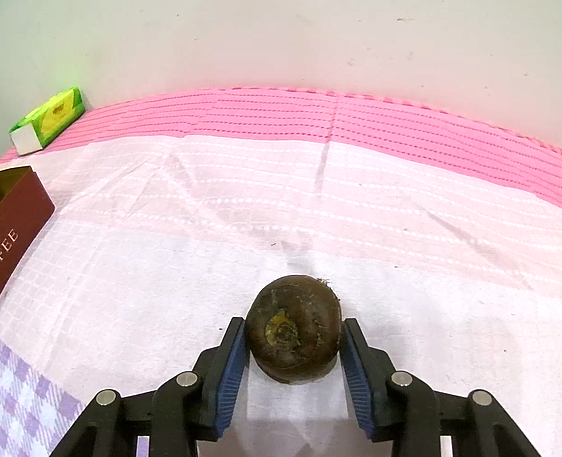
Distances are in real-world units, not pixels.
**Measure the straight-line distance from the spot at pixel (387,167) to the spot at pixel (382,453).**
20 cm.

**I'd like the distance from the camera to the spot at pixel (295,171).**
21 cm.

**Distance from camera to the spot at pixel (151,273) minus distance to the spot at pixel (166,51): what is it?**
-18 cm.

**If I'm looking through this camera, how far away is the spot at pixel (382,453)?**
8 cm.

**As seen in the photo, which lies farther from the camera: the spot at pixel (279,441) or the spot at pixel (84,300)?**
The spot at pixel (84,300).

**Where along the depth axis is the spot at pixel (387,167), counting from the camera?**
21 cm.

